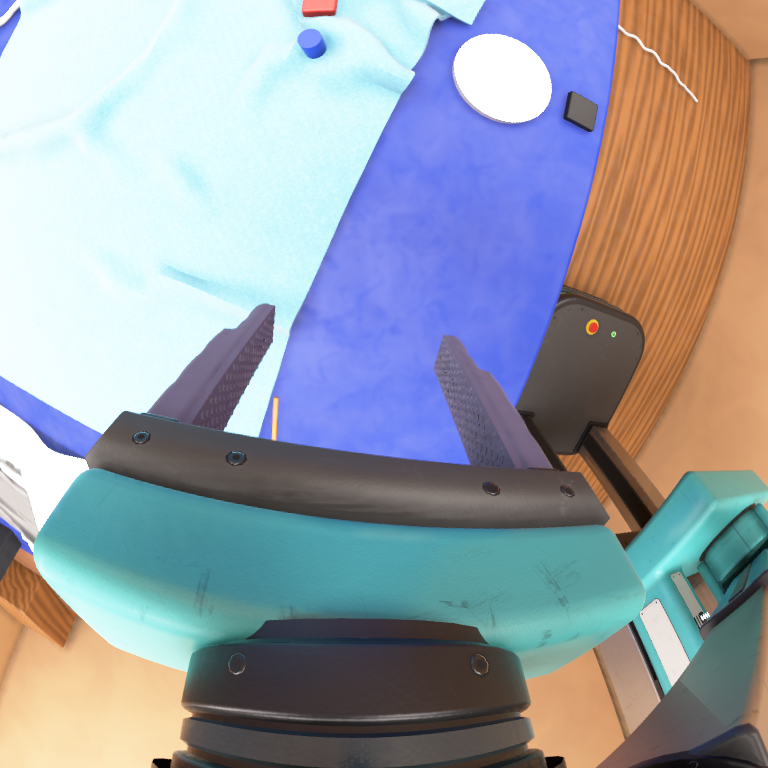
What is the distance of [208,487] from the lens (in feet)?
0.20

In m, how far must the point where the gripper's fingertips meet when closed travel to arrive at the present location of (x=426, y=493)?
0.14

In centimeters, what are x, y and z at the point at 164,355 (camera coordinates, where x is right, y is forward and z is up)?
(-25.1, 34.5, 3.3)

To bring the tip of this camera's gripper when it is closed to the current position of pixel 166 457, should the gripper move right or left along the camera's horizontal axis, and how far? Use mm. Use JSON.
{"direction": "left", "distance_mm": 30}

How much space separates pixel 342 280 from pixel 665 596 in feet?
2.21

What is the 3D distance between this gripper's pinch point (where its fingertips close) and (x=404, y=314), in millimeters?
152

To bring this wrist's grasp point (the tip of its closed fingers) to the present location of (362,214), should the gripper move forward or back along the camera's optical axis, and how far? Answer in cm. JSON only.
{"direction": "forward", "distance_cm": 9.1}

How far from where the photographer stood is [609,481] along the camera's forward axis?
93.8 cm

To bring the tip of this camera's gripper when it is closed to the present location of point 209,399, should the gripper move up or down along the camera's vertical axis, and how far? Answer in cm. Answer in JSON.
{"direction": "down", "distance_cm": 3.3}

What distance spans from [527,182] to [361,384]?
0.28 metres

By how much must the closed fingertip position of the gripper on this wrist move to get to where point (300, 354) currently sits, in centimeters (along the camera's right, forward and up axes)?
(-7.2, 15.5, 0.3)

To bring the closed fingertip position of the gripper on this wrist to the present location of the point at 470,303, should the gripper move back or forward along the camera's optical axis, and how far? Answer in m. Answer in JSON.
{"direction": "forward", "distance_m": 0.139}

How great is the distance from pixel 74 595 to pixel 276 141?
0.34 m

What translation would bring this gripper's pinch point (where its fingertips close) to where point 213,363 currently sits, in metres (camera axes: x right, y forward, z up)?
(-0.048, -0.086, -0.020)

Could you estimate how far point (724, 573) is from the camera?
345 mm

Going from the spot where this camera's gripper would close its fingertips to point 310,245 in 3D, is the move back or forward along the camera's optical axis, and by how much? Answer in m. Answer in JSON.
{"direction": "forward", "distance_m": 0.097}

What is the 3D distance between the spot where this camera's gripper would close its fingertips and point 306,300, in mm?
152

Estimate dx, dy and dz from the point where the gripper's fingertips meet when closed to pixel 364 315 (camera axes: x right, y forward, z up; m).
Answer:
(-0.004, 0.139, 0.041)

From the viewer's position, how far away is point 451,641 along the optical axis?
0.04 metres

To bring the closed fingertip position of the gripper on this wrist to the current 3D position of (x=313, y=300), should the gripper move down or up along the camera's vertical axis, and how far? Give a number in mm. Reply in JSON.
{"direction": "up", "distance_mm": 55}
